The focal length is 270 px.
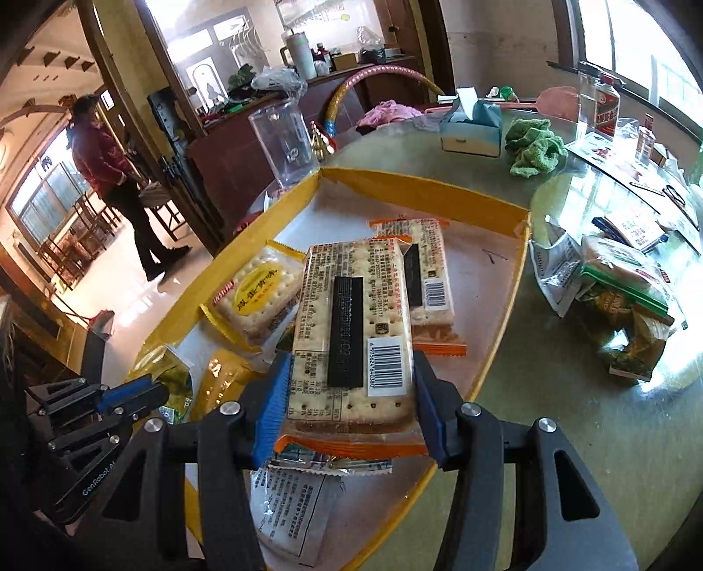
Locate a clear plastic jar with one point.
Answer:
[284,141]

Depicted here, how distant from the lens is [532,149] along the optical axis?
25.8 centimetres

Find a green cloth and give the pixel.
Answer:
(534, 147)

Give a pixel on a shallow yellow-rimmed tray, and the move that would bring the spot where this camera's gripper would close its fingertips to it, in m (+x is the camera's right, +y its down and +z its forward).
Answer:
[440, 193], offset (0.081, -0.123, 0.094)

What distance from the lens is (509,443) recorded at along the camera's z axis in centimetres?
6.4

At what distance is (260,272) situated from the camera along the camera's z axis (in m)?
0.231

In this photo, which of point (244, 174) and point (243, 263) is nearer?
point (243, 263)

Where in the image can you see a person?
[114,176]

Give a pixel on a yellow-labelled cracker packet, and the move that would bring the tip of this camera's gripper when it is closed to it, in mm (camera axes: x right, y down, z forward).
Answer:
[259, 294], offset (-75, -32, 86)

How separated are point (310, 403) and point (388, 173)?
0.220 m

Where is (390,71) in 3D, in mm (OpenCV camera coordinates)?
(208, -1096, 1024)

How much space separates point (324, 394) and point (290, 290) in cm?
12.4

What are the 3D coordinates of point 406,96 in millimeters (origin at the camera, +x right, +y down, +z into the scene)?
(322, -1086, 1219)

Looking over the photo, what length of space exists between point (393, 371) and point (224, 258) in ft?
0.644

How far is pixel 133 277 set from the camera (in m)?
1.938

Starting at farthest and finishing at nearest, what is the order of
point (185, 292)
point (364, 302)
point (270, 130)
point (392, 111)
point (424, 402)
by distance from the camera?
point (392, 111) → point (270, 130) → point (185, 292) → point (364, 302) → point (424, 402)

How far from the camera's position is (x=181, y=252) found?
183.6cm

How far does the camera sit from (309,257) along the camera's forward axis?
0.152 meters

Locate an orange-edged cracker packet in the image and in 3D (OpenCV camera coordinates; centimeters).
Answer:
[352, 316], at (0.1, 1.3, 12.4)

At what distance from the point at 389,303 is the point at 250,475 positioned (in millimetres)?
125

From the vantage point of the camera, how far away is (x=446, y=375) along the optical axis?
160 mm

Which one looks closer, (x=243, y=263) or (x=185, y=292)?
(x=185, y=292)

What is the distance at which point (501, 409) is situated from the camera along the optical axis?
163 millimetres
